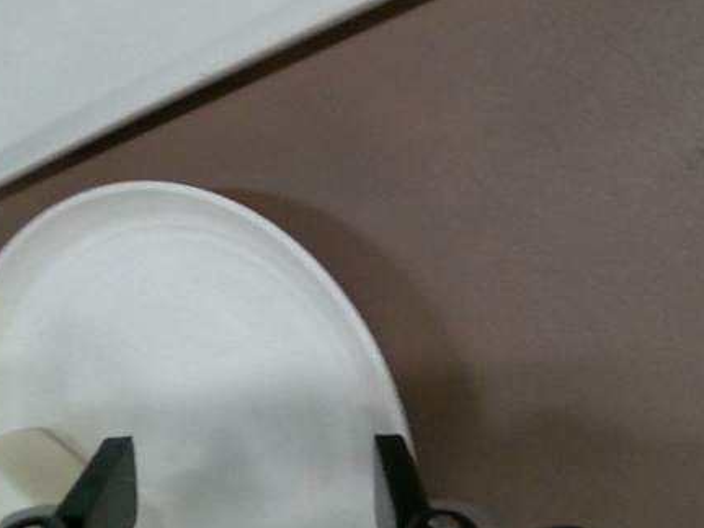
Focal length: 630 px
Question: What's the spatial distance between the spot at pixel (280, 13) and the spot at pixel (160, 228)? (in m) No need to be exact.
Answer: 0.09 meters

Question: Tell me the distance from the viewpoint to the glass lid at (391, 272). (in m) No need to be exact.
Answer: not in frame

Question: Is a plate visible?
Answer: yes

